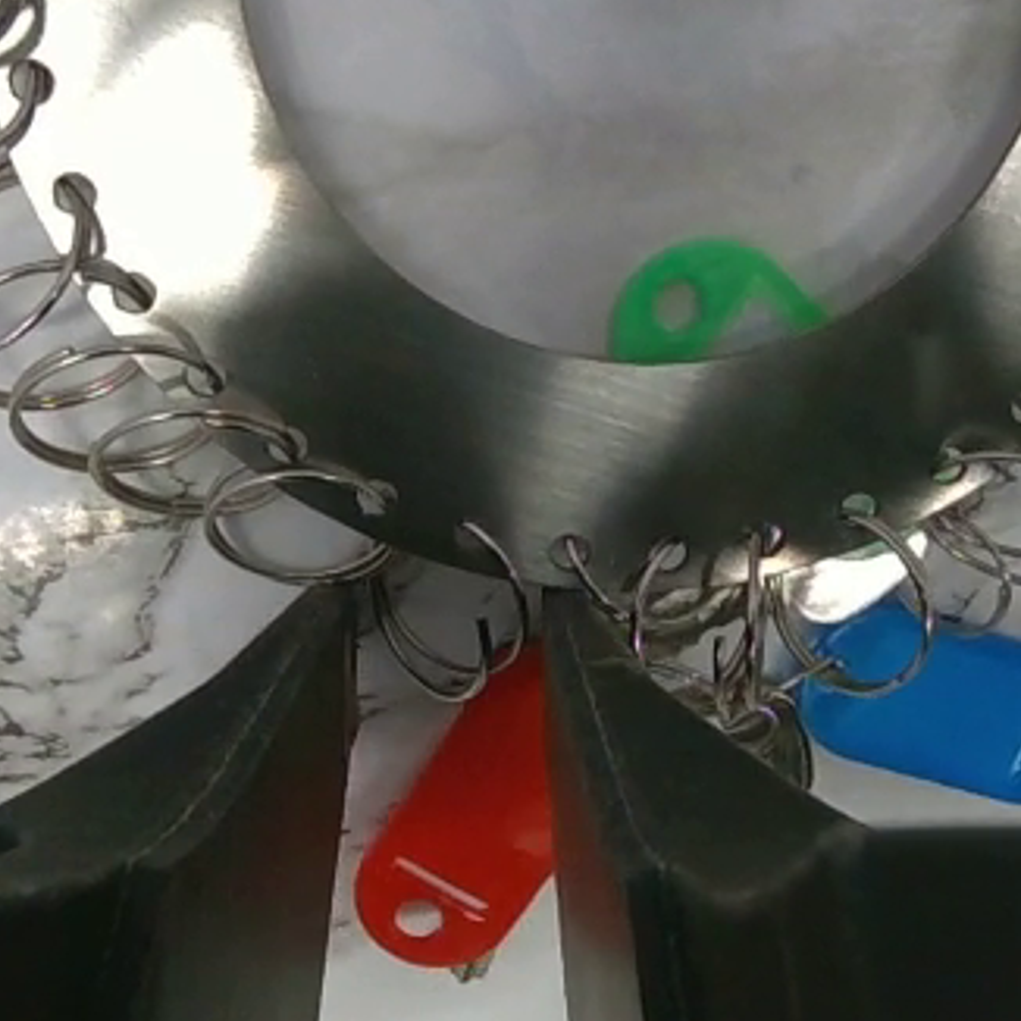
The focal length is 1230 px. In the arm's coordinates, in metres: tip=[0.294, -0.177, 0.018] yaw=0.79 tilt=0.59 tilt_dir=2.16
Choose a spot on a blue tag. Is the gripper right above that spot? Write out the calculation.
Blue tag: pixel (1006, 721)
Spot straight below the gripper: (440, 600)
Offset right in the image ≈ 0.076 m
Offset up in the image ≈ -0.020 m
Image right, in the arm's axes = (cos(yaw), sin(yaw)) = (cos(0.79), sin(0.79)) = (0.704, 0.710)
Image up, in the arm's axes = (-sin(yaw), cos(yaw)) = (-0.710, 0.704)
Move = offset right × image right + offset up × image up = 0.076 × (0.704, 0.710) + (-0.020) × (-0.710, 0.704) = (0.068, 0.040) m
New position = tip + move = (0.294, -0.177) + (0.068, 0.040) = (0.362, -0.137) m
Distance to move = √(0.068² + 0.040²) = 0.079 m
Lined up (within 0.02 m)? 0.079 ≥ 0.02, so no
